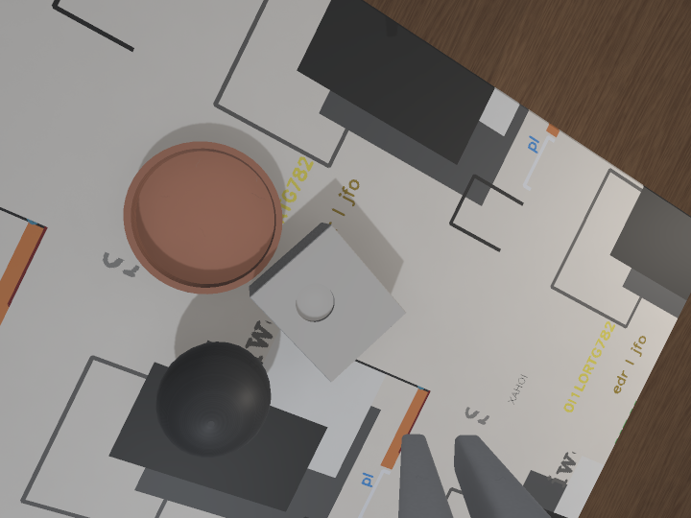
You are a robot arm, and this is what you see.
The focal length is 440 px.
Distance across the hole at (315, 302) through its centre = 2.4cm
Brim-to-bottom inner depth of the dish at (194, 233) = 1.2cm
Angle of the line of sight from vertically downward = 14 deg
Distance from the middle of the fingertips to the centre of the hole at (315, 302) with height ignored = 0.6cm
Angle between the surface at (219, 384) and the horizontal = 36 deg
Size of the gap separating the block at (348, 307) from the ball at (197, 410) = 2.4cm
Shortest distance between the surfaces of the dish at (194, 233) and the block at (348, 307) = 0.4cm
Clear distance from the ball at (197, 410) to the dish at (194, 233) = 3.0cm
